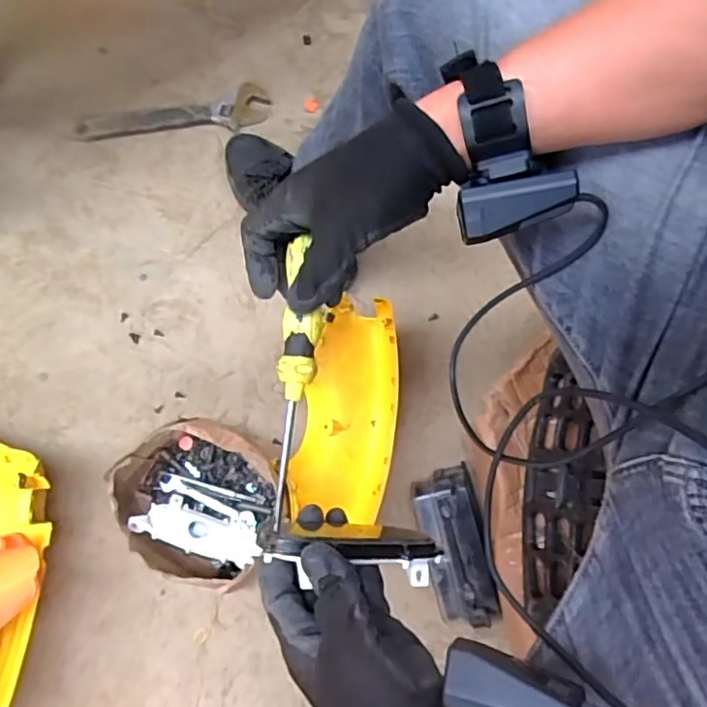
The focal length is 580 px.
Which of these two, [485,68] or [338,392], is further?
[338,392]

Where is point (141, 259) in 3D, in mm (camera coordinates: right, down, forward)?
(-313, -140, 857)

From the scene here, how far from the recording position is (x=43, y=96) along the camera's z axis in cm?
92.5

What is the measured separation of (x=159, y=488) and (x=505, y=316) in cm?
52.0

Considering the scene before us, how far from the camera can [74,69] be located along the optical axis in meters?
0.931

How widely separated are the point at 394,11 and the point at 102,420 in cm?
64.1

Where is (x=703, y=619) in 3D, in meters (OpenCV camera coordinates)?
(0.192, 0.146, 0.317)

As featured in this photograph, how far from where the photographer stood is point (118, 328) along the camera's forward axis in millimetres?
835

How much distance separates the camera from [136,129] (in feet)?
2.964

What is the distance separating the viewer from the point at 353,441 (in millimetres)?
769

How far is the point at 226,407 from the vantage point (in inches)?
31.39

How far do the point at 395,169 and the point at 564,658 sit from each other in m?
0.318

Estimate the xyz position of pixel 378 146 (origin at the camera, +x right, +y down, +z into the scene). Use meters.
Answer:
(0.014, -0.119, 0.333)

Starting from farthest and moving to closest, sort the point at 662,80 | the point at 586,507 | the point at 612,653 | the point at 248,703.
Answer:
the point at 248,703 → the point at 586,507 → the point at 612,653 → the point at 662,80

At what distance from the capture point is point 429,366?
0.805 metres

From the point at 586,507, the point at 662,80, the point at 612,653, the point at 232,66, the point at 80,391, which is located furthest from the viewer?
the point at 232,66

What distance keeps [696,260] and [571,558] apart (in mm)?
286

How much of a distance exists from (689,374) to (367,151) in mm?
231

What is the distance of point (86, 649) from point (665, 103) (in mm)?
834

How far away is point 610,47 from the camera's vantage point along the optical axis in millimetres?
306

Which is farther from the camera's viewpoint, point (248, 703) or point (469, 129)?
point (248, 703)

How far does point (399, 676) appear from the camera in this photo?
0.314m

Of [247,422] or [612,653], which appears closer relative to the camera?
[612,653]
